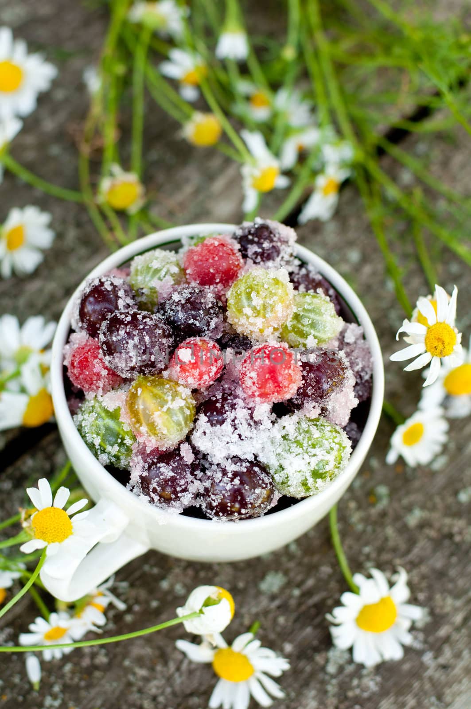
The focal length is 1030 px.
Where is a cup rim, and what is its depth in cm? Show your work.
Location: (186, 520)
Edge pixels: (53, 344), (374, 432)
Apparent size = sqrt((374 - 53)**2 + (432 - 344)**2) = 333 px
Real size ~ 9.0 cm
Depth = focal length * real size / apparent size = 1030 * 9.0 / 333 = 27.8 cm
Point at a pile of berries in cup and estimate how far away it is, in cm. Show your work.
Location: (219, 374)
Edge pixels: (68, 342), (368, 406)
Apparent size = sqrt((368 - 68)**2 + (406 - 342)**2) = 307 px
Real size ~ 7.9 cm
Depth = focal length * real size / apparent size = 1030 * 7.9 / 307 = 26.5 cm
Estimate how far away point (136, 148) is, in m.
0.394
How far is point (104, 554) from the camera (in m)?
0.282
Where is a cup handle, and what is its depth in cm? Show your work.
Location: (96, 555)
Edge pixels: (60, 599), (127, 518)
Apparent size = sqrt((127 - 60)**2 + (599 - 518)**2) = 105 px
Real size ~ 2.8 cm
Depth = focal length * real size / apparent size = 1030 * 2.8 / 105 = 27.5 cm
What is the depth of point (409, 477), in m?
0.356
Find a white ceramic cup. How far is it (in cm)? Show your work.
Location: (169, 527)
Edge pixels: (75, 598), (342, 278)
Apparent size = sqrt((342 - 75)**2 + (598 - 278)**2) = 417 px
Real size ~ 11.2 cm
Depth = focal length * real size / apparent size = 1030 * 11.2 / 417 = 27.7 cm
